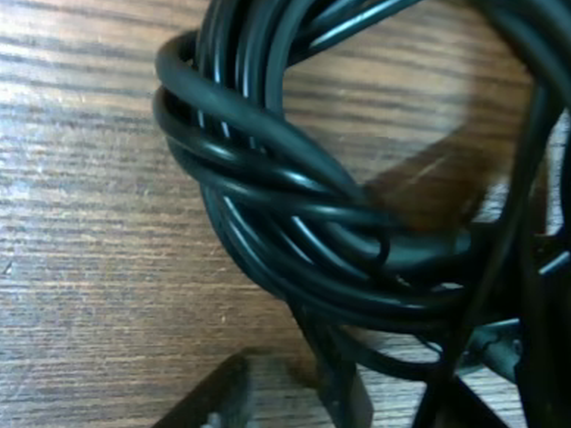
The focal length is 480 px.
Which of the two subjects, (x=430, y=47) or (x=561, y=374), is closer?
(x=561, y=374)

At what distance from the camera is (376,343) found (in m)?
0.104

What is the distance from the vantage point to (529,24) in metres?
0.088

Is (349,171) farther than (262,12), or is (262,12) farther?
(349,171)

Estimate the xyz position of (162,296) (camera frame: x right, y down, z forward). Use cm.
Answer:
(-2.3, 1.6, 9.4)

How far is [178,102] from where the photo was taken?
0.077m

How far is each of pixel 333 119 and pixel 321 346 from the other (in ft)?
0.148

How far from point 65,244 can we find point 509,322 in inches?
3.24

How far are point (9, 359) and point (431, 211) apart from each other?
3.38 inches

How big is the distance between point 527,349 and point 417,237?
2.6cm

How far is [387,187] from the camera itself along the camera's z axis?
9.8 cm

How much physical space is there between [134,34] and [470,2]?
6.5cm

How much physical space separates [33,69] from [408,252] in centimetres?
6.9

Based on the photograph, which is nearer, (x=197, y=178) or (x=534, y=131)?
(x=197, y=178)

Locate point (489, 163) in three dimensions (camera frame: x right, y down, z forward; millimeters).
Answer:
(45, -11, 102)

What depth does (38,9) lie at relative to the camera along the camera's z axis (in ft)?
0.266

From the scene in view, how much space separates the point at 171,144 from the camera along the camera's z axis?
7.7 cm

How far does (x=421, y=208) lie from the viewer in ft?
0.330

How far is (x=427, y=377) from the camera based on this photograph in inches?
3.80

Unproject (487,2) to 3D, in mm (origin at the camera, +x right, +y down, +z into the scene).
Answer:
(39, -41, 89)

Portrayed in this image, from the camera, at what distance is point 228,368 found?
86 millimetres
